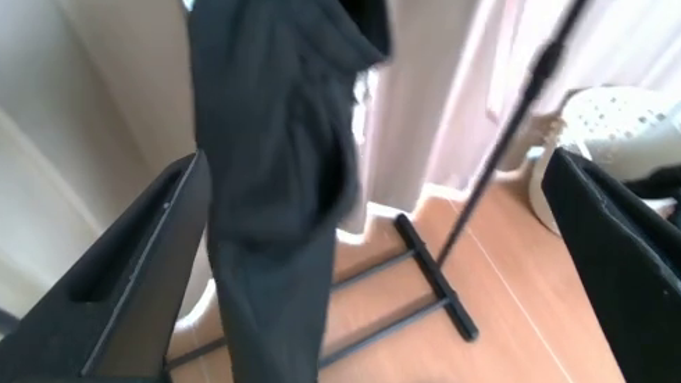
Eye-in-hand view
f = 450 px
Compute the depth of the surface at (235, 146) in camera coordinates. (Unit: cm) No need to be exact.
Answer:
27 cm
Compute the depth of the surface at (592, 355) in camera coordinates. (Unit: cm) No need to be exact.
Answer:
119 cm
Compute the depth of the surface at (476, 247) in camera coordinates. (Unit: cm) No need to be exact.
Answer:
135 cm
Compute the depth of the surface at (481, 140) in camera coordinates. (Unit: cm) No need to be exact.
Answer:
120 cm
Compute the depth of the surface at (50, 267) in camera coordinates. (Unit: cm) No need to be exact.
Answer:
87 cm
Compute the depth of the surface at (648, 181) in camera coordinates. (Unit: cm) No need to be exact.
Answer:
124 cm
